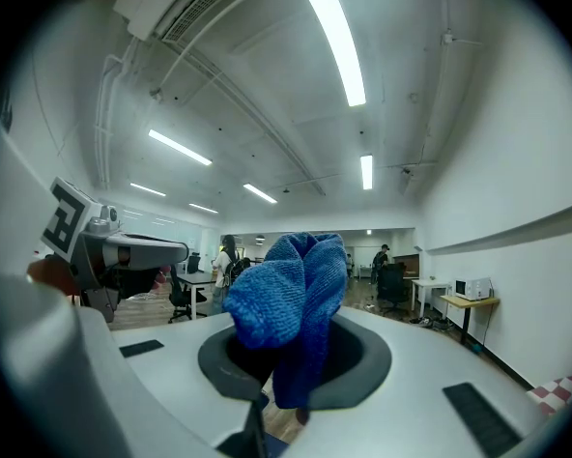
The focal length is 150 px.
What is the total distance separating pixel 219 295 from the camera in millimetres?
2091

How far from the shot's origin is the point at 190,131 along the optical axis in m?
2.507

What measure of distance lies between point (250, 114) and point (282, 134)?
702mm

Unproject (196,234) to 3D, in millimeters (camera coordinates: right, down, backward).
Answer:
(-3709, 216, -5612)

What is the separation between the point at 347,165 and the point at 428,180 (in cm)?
194.0

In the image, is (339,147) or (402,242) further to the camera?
(402,242)

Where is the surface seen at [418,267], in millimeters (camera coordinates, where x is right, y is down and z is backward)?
(4071, 1191, -3403)

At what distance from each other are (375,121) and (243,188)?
4299mm

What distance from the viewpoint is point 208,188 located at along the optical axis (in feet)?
16.810

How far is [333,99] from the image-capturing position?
1.609 metres

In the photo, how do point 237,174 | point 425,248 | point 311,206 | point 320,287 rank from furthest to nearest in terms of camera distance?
point 311,206 → point 237,174 → point 425,248 → point 320,287

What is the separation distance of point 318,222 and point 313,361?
4.640m

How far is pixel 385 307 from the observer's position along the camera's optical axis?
2.756 meters

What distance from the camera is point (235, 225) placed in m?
6.366

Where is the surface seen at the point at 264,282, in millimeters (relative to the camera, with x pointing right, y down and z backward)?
(-12, 29, -75)

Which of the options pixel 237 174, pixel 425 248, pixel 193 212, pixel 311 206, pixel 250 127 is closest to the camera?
pixel 250 127

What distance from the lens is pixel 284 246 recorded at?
101 millimetres

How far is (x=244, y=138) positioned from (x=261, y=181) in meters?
1.675

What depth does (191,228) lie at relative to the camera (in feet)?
18.002

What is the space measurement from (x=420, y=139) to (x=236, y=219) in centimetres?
663.8

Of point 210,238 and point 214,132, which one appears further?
point 210,238

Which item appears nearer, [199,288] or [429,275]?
[199,288]

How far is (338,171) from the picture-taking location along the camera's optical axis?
11.016 ft
